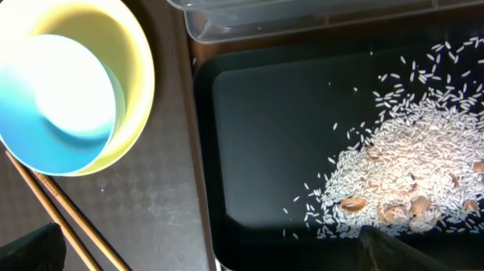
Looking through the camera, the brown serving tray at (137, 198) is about 303 mm away.
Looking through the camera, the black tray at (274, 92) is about 266 mm away.
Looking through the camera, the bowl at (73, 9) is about 283 mm away.
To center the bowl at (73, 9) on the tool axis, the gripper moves 130 mm left and 71 mm up.
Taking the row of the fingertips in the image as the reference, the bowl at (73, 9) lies above it.
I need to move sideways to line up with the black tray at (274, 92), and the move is 60 mm right.
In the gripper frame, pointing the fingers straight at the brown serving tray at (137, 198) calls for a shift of 72 mm left and 107 mm down.
